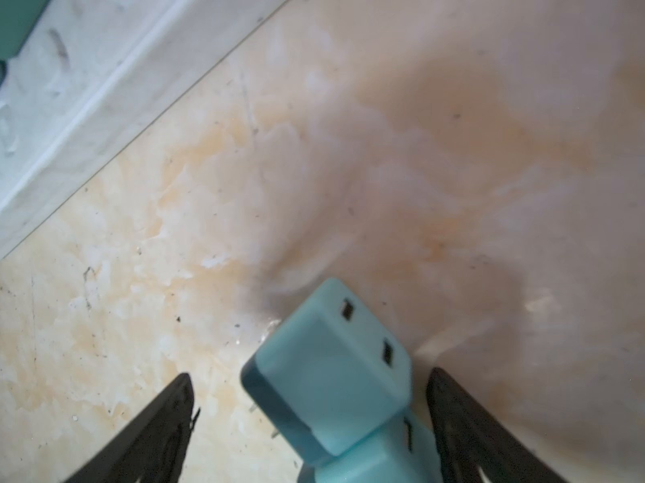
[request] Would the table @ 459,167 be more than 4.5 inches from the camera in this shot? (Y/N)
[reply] N
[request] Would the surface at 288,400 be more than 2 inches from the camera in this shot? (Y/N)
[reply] Y
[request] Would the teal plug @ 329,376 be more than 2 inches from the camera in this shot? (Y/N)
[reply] Y
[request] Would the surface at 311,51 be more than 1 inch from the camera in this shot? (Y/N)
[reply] Y
